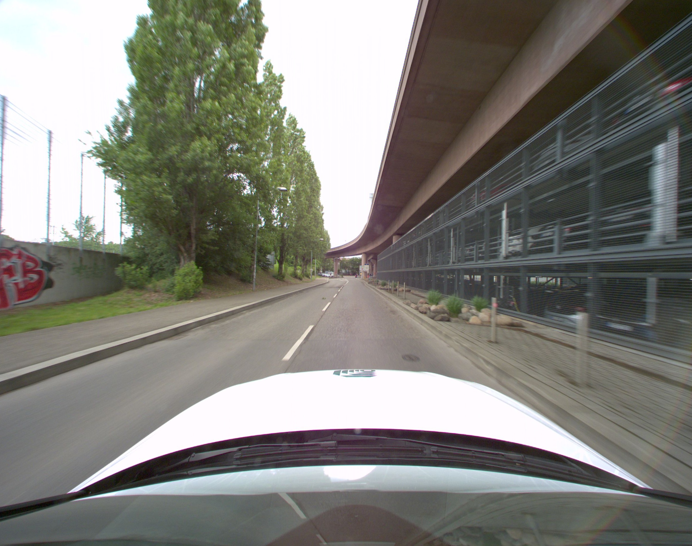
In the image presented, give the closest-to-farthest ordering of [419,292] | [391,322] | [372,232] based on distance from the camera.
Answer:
[391,322]
[419,292]
[372,232]

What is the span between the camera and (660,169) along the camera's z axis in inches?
192

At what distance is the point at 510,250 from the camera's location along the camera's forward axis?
31.6 ft

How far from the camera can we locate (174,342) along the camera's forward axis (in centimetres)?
569

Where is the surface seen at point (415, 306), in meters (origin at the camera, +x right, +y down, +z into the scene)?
(2.53, 1.36, 10.22)

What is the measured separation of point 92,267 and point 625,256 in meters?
23.1

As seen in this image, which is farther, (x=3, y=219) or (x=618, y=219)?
(x=3, y=219)

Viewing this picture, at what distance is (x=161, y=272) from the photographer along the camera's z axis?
61.3 feet

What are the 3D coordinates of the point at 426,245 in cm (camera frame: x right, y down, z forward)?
(597, -201, 2045)

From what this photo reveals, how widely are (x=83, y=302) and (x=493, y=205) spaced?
18889 mm

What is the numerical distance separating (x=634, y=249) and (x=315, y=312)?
8.85 meters

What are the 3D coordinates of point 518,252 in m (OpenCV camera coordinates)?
(5.74, -0.64, 8.90)

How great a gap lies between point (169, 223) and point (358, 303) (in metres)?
12.1

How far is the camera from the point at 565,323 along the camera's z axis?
6811mm

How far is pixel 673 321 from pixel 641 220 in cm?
204

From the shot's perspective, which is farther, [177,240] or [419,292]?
[419,292]

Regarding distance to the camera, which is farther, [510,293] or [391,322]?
[510,293]

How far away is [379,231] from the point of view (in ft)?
186

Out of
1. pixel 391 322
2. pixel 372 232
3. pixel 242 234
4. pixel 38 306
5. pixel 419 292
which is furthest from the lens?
pixel 372 232

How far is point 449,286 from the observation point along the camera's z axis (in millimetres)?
15260

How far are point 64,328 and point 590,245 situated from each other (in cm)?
1288

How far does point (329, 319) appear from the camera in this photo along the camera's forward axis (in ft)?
28.1

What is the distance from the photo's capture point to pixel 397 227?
39.7 metres
